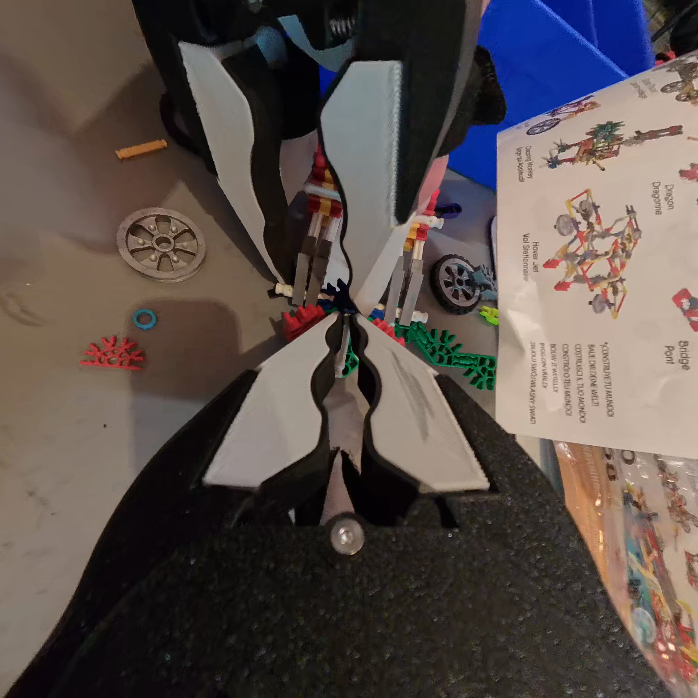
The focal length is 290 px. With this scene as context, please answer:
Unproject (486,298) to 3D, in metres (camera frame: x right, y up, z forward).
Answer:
(0.108, 0.040, 0.231)

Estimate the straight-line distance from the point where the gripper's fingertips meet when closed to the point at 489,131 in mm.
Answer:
184

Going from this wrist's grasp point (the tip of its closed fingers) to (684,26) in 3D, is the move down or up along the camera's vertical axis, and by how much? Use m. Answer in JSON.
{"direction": "up", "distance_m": 1.585}

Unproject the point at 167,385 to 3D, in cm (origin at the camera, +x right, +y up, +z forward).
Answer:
(-8.7, -1.7, 14.1)

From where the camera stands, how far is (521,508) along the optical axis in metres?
0.060

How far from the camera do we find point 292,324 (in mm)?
140

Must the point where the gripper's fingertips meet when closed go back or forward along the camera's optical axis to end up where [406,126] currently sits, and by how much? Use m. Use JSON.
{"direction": "back", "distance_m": 0.075}

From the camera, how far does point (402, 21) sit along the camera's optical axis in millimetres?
64

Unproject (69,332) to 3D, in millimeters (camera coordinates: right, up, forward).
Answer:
(-125, 7, 130)

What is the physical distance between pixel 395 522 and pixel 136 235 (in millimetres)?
203

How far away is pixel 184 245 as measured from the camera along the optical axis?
15.2 cm

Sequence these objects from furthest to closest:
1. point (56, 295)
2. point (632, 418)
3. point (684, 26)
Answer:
1. point (684, 26)
2. point (56, 295)
3. point (632, 418)

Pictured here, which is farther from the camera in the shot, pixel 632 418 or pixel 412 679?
pixel 632 418

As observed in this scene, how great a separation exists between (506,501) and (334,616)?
4.0cm

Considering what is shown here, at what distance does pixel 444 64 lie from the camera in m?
0.066

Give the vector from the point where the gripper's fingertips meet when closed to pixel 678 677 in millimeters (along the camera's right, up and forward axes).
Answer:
(234, -249, 56)

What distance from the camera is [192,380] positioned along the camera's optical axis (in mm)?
145

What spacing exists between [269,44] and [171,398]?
5.76 inches

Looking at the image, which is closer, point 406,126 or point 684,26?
point 406,126

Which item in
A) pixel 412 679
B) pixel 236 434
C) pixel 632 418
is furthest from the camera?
pixel 632 418

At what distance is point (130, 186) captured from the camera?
152 mm

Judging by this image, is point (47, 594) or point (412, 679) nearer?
point (412, 679)

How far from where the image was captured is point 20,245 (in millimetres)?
130

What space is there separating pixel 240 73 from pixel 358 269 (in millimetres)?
72

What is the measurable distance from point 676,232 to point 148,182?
0.234 m

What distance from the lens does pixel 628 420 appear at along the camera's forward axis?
3.77 inches

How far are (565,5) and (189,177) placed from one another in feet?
1.215
